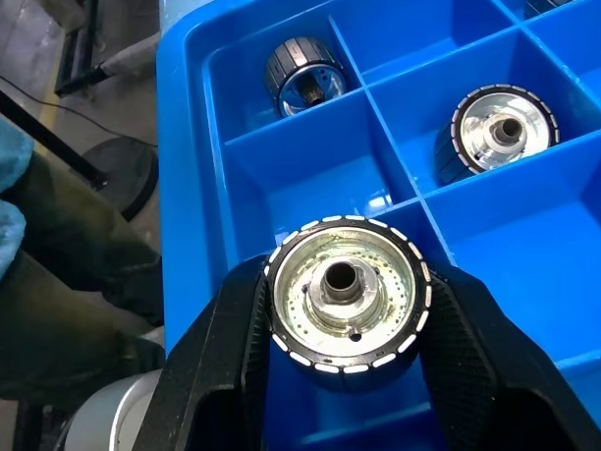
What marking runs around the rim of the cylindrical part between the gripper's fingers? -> A ring of light, silvery dashes separated by dark gaps runs around it.
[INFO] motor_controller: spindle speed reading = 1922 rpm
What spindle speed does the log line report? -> 1922 rpm
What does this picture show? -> A black gripper is positioned around a round metal part with a dark segmented rim, over a blue compartmented tray holding similar parts.
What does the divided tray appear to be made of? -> It appears to be made of plastic.
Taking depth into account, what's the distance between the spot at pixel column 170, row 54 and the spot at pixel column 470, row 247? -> Around 14.8 centimetres, point to point.
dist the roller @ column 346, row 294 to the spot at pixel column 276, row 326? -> The distance is about 1.6 centimetres.
